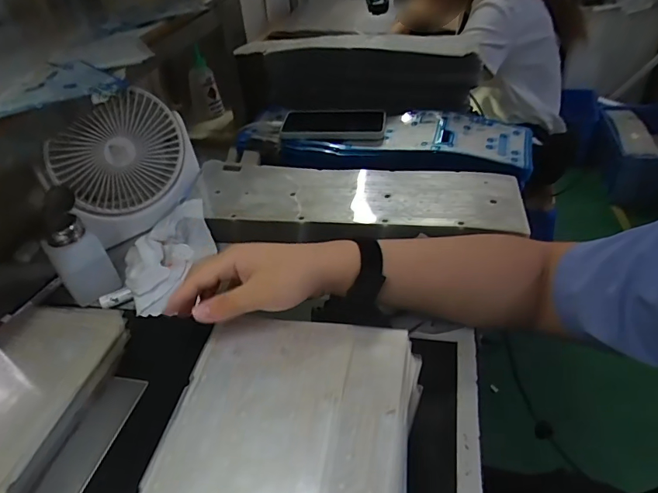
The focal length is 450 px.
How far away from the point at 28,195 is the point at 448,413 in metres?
0.697

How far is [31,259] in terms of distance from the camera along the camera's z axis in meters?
0.625

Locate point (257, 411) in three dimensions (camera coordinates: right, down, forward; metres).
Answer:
(-0.055, 0.127, 0.344)

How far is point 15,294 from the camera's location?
0.574 m

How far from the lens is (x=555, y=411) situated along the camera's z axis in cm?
56.8

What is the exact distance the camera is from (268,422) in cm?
33.5

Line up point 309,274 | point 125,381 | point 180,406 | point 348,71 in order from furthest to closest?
point 348,71 → point 125,381 → point 309,274 → point 180,406

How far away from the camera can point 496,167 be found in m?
0.634

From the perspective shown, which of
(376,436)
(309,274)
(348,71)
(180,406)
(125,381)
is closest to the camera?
(376,436)

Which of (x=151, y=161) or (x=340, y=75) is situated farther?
(x=340, y=75)

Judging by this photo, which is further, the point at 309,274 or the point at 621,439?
the point at 621,439

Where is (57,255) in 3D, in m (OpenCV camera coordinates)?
(-0.306, 0.010, 0.502)

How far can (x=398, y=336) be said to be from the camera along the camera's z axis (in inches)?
15.40

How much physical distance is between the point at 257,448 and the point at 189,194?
45.0 cm

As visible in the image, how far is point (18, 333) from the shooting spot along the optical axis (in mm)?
452

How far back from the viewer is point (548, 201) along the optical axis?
1.287 meters

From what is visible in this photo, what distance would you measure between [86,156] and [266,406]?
0.406m

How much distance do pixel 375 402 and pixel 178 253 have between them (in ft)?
1.200

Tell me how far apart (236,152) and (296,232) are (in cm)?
19.5

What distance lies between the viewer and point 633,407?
1.745ft

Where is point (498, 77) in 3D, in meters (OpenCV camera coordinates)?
(0.412, -0.412, 1.084)

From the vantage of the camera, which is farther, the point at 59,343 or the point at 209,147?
the point at 209,147

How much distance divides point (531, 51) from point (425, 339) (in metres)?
0.942
